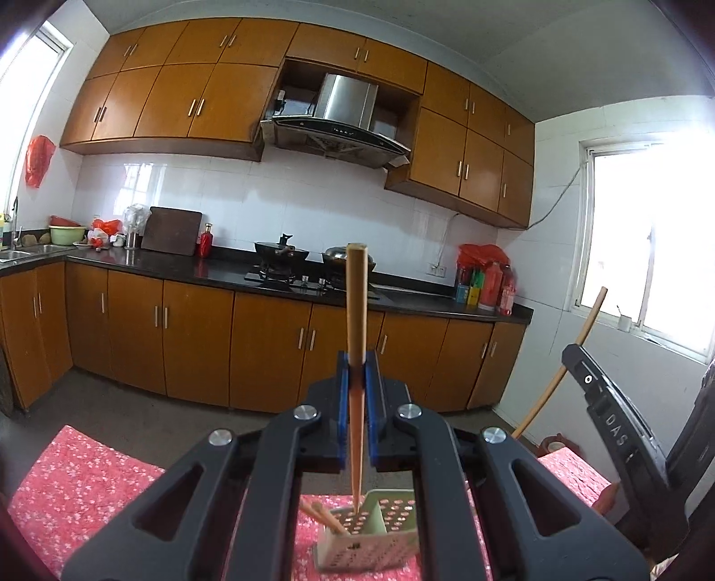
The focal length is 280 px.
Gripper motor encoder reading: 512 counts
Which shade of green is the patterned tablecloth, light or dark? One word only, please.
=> Red
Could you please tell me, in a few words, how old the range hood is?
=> Can't tell from the photo.
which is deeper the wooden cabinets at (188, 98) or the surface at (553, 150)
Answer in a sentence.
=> Between the wooden cabinets at (188, 98) and the surface at (553, 150), the object deeper in the scene is the surface at (553, 150).
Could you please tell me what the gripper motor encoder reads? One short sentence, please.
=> The gripper motor encoder reads 512 counts.
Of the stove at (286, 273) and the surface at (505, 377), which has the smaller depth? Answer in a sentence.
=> Comparing how far the stove at (286, 273) and the surface at (505, 377) are from the camera, the nearer is the stove at (286, 273).
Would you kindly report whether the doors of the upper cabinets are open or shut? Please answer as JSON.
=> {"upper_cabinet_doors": "shut"}
